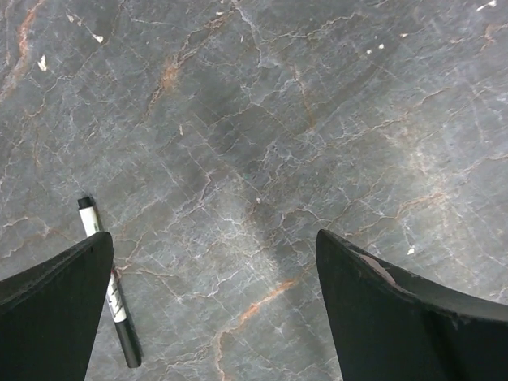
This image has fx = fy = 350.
<question>How far does the arm still need to advance before the fingertips are even with the black cap at column 86, row 202? Tell me briefly.</question>
<answer>8.5 cm from the fingertips.</answer>
<question>Gripper needs to go left or right to reach the black cap at column 86, row 202? Tell me briefly.</question>
<answer>Looks like left.</answer>
